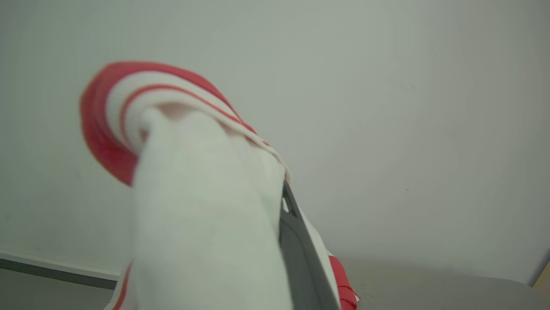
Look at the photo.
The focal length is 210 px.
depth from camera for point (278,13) 50.4 cm.
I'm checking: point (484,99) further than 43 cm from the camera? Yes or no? Yes.
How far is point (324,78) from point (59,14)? 66.1 cm.
